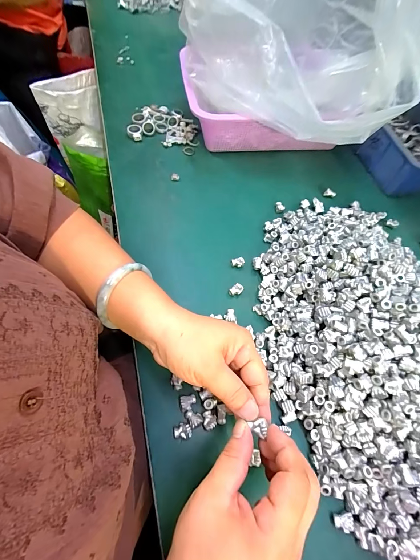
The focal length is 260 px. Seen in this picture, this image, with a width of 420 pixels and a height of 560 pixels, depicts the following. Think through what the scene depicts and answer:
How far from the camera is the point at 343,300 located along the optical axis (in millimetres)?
296

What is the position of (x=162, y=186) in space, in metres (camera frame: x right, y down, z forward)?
(-0.075, -0.149, 0.420)

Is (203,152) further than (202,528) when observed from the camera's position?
Yes

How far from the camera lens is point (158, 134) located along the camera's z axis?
1.552 feet

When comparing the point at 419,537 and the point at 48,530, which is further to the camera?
the point at 419,537

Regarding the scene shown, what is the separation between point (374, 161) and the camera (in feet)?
1.506

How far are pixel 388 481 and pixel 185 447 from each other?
0.611ft

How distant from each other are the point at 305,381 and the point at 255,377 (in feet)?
0.284

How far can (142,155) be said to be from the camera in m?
0.445

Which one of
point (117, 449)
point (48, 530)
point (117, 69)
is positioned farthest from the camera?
point (117, 69)

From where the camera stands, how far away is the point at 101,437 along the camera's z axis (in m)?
0.197

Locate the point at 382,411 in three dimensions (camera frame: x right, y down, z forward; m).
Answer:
(0.160, 0.122, 0.246)

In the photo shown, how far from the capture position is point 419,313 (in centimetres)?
26.7

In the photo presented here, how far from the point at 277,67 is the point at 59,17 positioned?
0.895m

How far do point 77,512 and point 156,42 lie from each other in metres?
0.861

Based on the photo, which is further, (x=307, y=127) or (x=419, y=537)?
(x=307, y=127)

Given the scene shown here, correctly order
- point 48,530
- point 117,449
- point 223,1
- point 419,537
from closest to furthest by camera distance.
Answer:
point 48,530
point 117,449
point 419,537
point 223,1

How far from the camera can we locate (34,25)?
76.5 cm

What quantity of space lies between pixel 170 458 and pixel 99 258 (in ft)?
0.666

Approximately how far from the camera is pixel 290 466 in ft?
0.555

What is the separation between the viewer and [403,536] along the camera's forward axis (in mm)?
228

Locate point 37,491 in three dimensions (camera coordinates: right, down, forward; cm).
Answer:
(-9.3, 11.4, 14.2)

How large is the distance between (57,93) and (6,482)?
28.95 inches
